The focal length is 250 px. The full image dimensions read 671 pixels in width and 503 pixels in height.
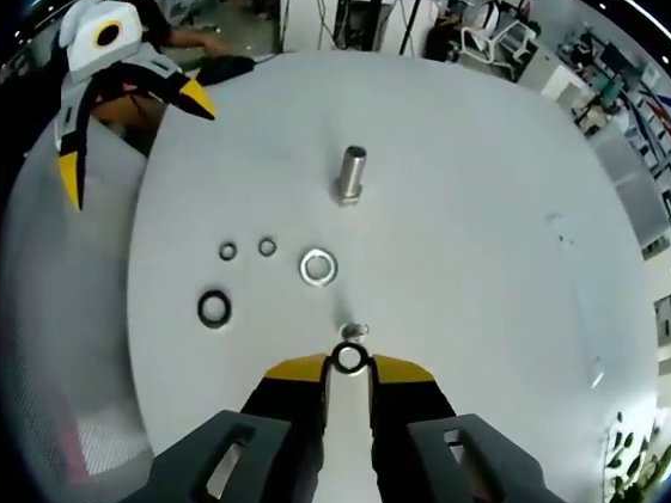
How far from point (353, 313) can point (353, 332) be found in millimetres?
22

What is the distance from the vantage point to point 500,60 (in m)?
1.868

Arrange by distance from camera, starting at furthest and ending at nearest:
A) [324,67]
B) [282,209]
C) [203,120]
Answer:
[324,67]
[203,120]
[282,209]

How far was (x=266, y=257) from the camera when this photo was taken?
0.231m

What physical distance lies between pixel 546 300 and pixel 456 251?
0.516 ft

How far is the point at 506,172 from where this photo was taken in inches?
12.44

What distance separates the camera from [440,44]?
1.520 meters

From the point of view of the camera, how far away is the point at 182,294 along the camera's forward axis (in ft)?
0.686

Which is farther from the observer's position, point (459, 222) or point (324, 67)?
point (324, 67)

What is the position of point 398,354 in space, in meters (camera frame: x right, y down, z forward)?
(0.056, 0.092, 0.208)

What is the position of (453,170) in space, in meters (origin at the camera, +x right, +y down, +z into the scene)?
(0.157, -0.108, 0.299)

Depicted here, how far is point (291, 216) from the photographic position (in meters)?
0.250

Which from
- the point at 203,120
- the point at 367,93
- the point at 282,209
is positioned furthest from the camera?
the point at 367,93

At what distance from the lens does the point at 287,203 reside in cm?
25.5

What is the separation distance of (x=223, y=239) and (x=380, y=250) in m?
0.156

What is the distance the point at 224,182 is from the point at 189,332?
165 mm

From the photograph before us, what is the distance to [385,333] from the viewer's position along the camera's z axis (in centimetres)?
21.4

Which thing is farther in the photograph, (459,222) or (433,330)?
(459,222)

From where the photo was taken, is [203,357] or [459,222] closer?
[203,357]

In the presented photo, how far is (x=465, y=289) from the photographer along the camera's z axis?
0.777 feet

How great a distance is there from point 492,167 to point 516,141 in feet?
0.466

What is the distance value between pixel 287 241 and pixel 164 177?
190 millimetres

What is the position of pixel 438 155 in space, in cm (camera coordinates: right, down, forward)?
(13.9, -12.9, 30.7)
